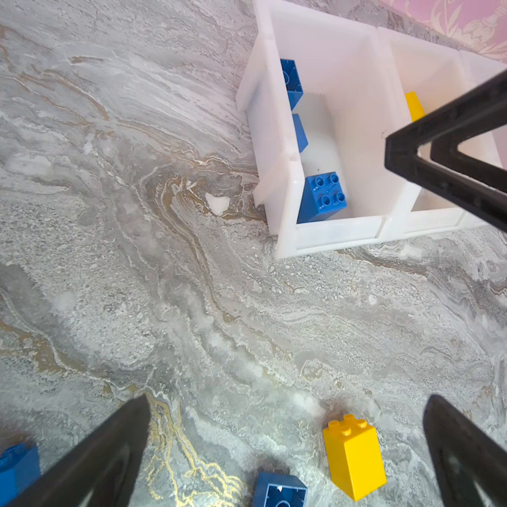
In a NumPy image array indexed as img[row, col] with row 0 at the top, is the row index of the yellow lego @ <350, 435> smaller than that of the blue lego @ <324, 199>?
No.
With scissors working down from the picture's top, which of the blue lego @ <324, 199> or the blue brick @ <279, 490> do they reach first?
The blue lego.
